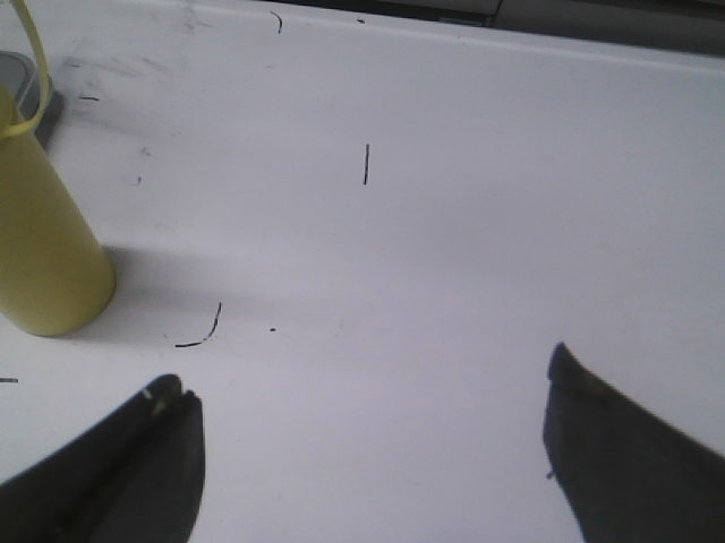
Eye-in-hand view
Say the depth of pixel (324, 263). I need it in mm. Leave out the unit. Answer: 372
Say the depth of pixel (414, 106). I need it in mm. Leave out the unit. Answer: 451
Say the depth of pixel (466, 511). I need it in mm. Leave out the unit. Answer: 304
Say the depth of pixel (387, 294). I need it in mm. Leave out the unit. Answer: 365
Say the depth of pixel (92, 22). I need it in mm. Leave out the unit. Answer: 460
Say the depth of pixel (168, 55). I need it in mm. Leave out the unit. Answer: 451
